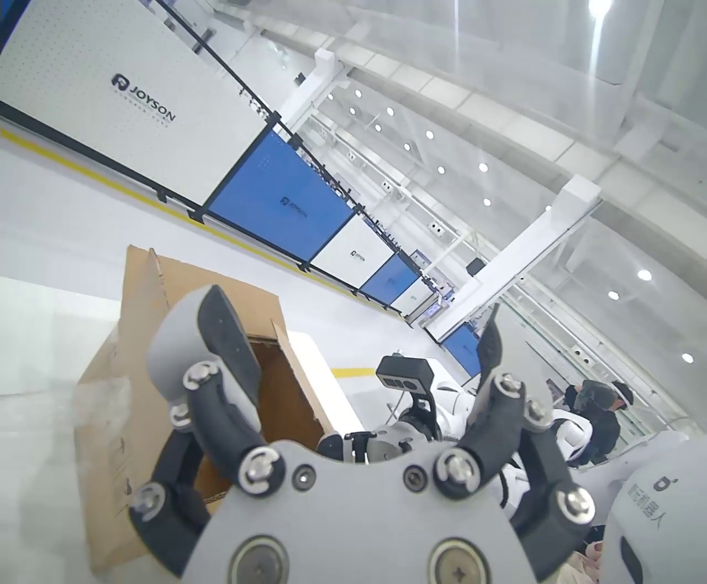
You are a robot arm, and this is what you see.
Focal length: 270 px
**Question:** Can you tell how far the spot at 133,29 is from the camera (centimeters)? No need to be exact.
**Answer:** about 137cm

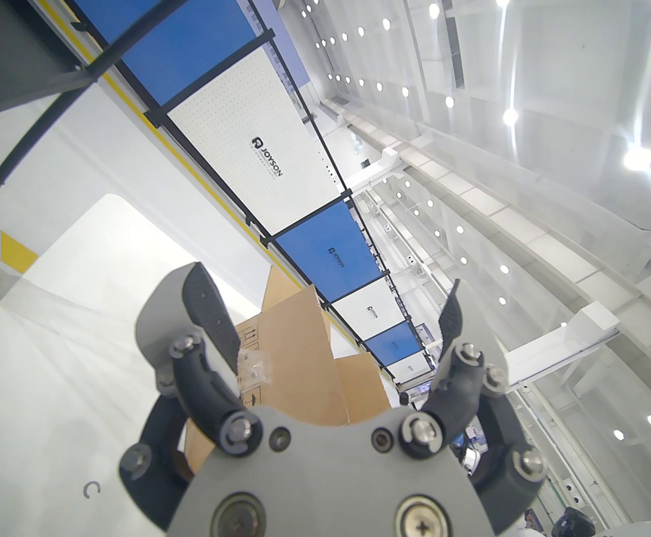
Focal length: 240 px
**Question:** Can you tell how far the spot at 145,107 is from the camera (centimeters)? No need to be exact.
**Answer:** about 184cm

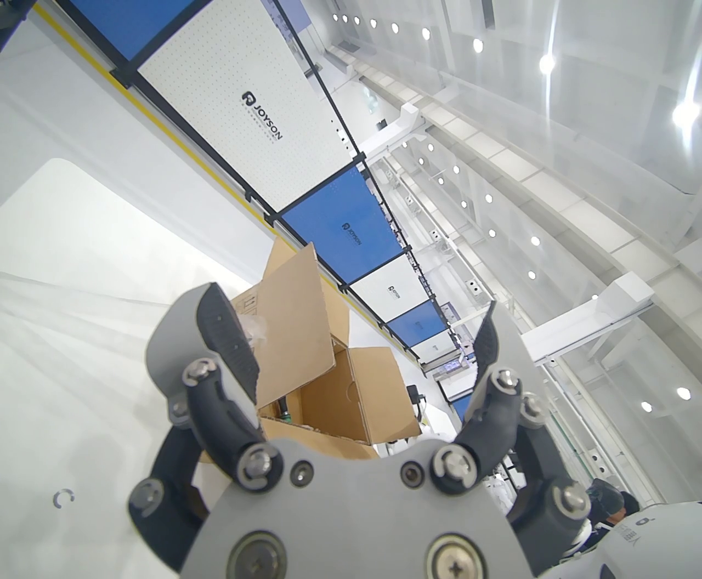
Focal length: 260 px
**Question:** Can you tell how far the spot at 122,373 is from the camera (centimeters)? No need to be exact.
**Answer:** about 33cm

